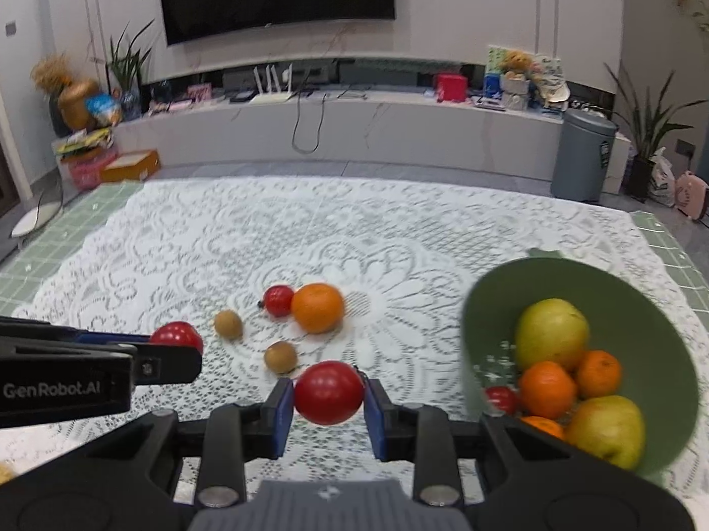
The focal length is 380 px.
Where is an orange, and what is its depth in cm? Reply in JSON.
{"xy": [316, 306], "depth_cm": 32.6}
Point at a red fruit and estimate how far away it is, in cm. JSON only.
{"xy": [328, 392], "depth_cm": 14.2}
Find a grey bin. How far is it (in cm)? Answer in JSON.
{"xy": [588, 135], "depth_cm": 116.1}
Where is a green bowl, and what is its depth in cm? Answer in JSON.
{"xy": [628, 326], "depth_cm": 24.8}
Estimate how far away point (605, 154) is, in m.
1.177
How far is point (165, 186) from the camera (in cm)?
64.7
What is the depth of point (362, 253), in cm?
43.7
